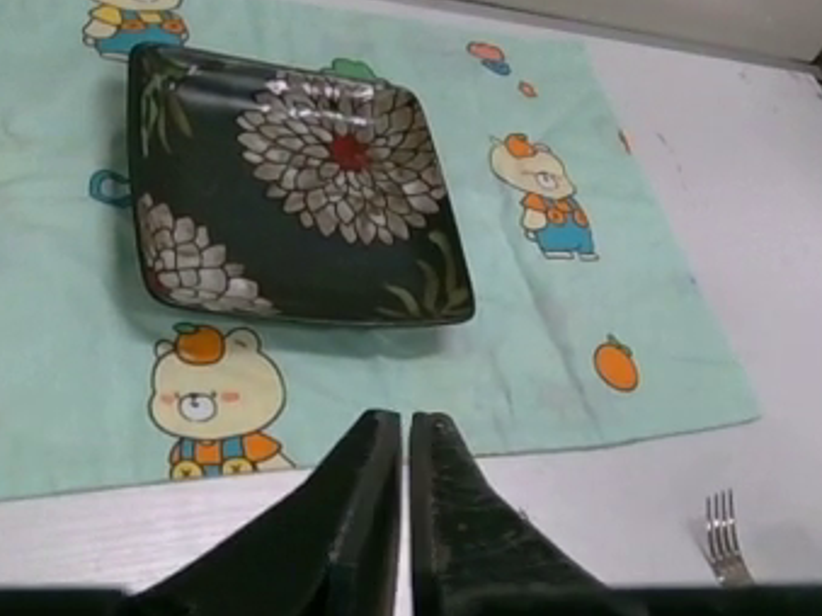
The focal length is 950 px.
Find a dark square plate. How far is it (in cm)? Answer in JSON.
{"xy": [289, 190], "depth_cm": 56.7}
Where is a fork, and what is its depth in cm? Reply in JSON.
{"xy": [726, 559], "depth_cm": 55.8}
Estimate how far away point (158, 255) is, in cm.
48.7
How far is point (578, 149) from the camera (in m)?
0.717
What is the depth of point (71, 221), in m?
0.500
